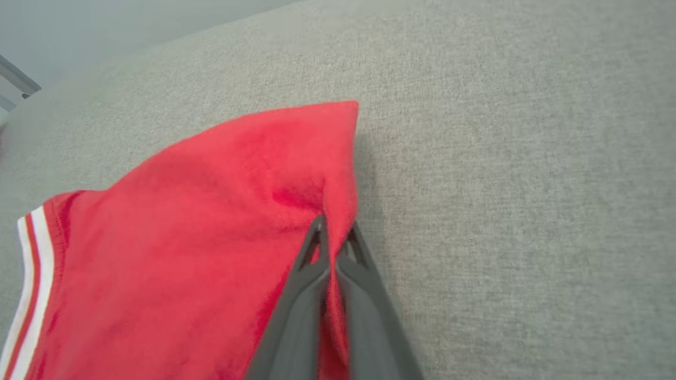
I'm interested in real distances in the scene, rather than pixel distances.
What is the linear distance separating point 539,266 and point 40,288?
0.28 metres

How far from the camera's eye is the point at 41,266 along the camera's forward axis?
7.39 inches

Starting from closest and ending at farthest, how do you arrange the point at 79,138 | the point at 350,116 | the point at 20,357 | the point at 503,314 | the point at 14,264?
the point at 503,314 < the point at 350,116 < the point at 20,357 < the point at 14,264 < the point at 79,138

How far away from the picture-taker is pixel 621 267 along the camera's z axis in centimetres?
11.5

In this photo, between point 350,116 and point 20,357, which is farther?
point 20,357

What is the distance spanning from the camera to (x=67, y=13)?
0.66 meters

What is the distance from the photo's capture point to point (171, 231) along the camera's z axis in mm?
153

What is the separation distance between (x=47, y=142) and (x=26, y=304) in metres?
0.21

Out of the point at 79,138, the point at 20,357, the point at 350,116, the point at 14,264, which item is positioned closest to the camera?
the point at 350,116

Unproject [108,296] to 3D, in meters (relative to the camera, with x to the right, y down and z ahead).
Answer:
(-0.117, 0.055, 0.150)

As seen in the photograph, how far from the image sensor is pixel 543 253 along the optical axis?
0.408ft

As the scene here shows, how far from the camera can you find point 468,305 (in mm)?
122

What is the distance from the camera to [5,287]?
209mm

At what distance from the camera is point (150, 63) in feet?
1.11

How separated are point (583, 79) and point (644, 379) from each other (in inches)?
5.37

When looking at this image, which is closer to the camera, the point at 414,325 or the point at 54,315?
the point at 414,325

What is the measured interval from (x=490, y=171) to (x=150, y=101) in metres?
0.29

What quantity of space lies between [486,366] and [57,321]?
0.22 metres

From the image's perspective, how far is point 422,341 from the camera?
0.12 m

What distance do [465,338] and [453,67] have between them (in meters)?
0.15

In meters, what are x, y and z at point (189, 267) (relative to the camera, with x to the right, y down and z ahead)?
(-0.070, 0.037, 0.142)

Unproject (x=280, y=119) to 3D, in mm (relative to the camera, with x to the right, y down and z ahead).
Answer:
(-28, -34, 151)

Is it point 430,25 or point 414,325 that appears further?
point 430,25
